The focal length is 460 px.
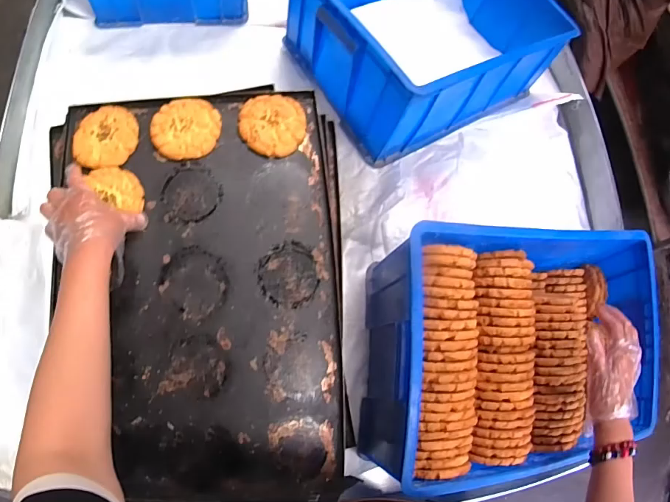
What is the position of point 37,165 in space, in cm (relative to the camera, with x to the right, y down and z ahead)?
(-50.3, -14.1, 64.4)

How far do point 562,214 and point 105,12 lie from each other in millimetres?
1059

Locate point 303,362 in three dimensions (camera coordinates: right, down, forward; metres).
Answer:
(-0.037, 0.152, 0.609)

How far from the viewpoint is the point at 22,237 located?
598mm

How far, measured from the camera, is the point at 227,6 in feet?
2.647

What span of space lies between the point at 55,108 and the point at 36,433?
0.616m

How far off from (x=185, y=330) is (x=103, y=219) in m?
0.188

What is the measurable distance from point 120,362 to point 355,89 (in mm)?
547

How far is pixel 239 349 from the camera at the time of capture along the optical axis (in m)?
0.593

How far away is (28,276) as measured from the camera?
1.991ft

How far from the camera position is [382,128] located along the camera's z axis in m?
0.718

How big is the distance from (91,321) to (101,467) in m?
0.152

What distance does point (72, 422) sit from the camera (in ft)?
1.113

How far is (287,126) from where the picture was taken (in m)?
0.662

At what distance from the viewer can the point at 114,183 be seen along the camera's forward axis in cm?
58.3

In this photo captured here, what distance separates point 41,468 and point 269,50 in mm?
838

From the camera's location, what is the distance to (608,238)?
26.71 inches

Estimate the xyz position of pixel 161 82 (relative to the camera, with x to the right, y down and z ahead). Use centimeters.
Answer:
(-31.6, -31.7, 76.3)
